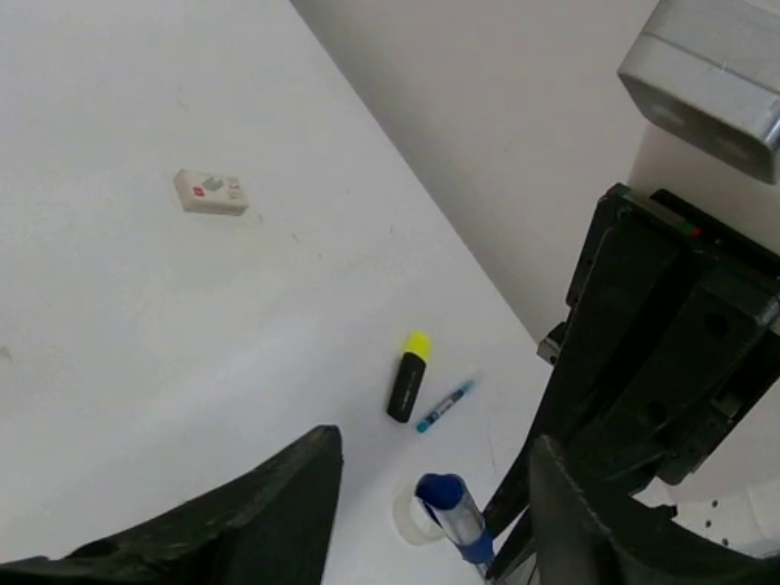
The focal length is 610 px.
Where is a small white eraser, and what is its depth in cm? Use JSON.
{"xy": [210, 190], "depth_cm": 50.6}
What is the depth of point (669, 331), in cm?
17.5
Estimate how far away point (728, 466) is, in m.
0.87
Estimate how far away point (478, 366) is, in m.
0.71
